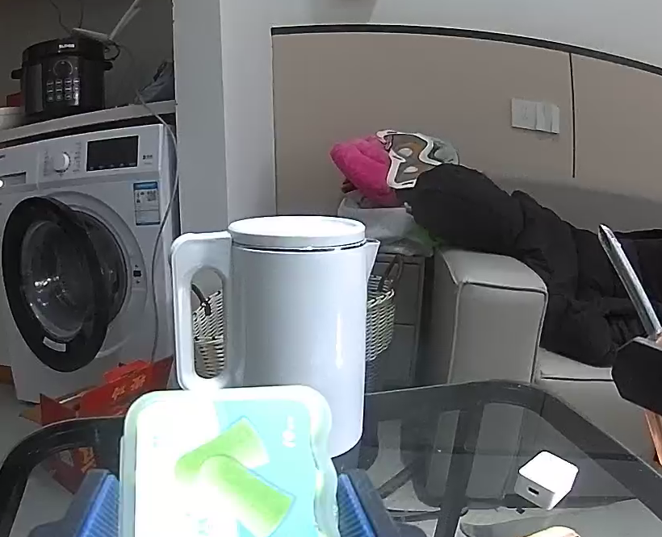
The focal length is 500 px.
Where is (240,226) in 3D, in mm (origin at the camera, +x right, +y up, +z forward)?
(-83, 40, 458)

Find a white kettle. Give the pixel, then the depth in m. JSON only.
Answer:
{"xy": [280, 324], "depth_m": 0.434}

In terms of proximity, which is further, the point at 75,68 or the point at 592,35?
the point at 592,35

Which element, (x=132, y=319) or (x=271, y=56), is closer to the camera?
(x=132, y=319)

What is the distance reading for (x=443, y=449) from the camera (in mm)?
486

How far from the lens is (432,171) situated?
1163 millimetres

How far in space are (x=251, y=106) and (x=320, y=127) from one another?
0.325 m

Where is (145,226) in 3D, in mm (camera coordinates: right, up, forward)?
(-451, 114, 1165)

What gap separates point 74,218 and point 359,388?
838 mm

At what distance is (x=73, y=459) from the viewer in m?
0.434

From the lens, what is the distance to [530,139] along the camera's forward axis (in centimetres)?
154.8

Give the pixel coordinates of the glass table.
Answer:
[514,429]

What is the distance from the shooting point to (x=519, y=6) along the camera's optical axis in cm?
148.6

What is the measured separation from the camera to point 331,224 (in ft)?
1.579

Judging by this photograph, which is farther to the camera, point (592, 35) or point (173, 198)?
point (592, 35)

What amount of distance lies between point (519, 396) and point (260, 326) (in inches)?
15.25

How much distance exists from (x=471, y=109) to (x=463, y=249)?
64.5 centimetres

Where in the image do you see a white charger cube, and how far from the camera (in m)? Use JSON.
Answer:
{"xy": [546, 481], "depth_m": 0.394}

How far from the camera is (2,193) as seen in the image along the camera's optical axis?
1.173m

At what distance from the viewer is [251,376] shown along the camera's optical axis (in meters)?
0.454
